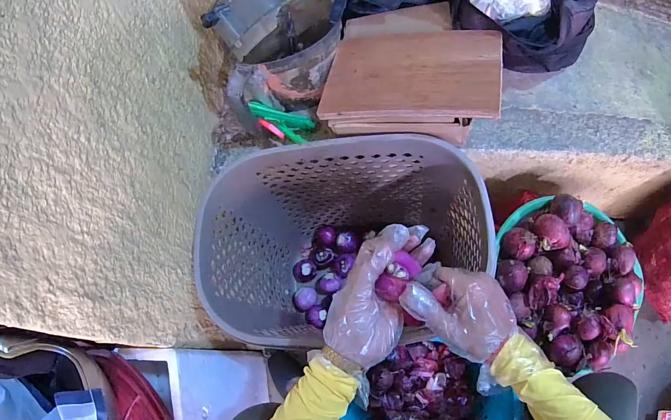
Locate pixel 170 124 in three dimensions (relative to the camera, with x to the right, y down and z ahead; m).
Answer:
(-0.276, -0.147, 0.555)

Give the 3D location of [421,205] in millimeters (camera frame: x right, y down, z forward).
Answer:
(178, -11, 743)

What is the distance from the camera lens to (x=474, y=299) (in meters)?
0.348

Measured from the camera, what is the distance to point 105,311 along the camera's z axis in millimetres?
395

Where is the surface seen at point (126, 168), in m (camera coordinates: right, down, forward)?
(-0.295, -0.066, 0.454)

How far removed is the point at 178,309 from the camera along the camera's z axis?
1.819ft

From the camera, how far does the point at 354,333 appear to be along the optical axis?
1.142 feet

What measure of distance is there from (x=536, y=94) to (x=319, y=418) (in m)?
0.662

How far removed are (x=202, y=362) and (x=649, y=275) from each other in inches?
38.45

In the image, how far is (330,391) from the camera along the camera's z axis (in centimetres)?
34.3

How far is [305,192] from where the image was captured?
73.3 cm

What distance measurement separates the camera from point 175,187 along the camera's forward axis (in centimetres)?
57.1

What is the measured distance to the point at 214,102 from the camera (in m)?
0.702

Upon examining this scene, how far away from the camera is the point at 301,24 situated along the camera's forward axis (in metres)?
0.642

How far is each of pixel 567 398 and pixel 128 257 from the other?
56.8 cm

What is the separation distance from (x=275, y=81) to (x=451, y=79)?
0.289 meters
